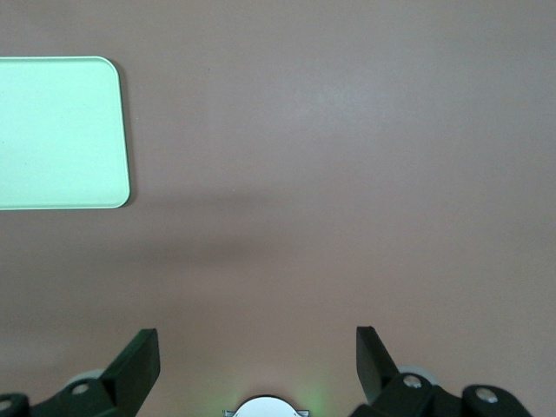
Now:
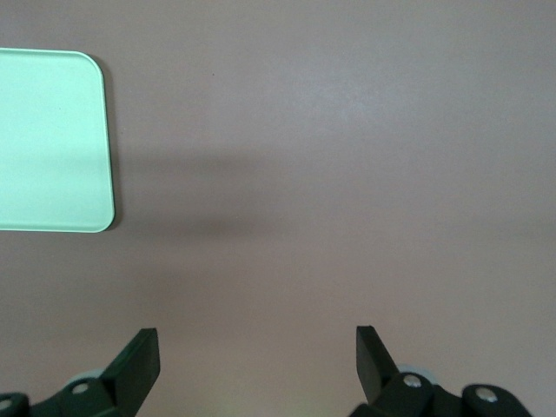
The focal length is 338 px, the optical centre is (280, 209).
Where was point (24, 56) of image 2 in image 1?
[56, 63]
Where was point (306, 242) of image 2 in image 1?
[294, 209]
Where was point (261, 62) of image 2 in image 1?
[247, 57]
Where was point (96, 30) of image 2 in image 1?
[113, 39]
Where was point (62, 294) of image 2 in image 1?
[86, 266]
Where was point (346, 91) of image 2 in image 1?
[320, 77]
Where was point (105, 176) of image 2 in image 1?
[122, 159]
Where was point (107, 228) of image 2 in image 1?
[122, 205]
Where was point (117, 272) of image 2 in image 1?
[133, 243]
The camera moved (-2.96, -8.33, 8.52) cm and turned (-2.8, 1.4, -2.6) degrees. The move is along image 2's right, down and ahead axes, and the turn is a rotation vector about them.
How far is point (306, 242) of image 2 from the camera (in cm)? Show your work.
In image 1: (294, 209)
Lens distortion: small
Without the rotation = (294, 209) rotated by (2.8, -1.4, 2.6) degrees = (286, 193)
Parallax in y = 193 - 242 = -49 px
Pixels from centre = 193 - 209 = -16 px
Depth = (focal length * move down - pixels from centre * move ahead) / parallax = (338 * (-8.33) - (-16) * 8.52) / (-49) = (-2815.54 - (-136.32)) / (-49) = -2679.22 / (-49) = 54.7 cm
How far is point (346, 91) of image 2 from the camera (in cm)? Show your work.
In image 1: (320, 77)
Lens distortion: small
Without the rotation = (320, 77) rotated by (2.8, -1.4, 2.6) degrees = (319, 60)
Parallax in y = 60 - 91 = -31 px
Pixels from centre = 60 - 209 = -149 px
Depth = (focal length * move down - pixels from centre * move ahead) / parallax = (338 * (-8.33) - (-149) * 8.52) / (-31) = (-2815.54 - (-1269.48)) / (-31) = -1546.06 / (-31) = 49.9 cm
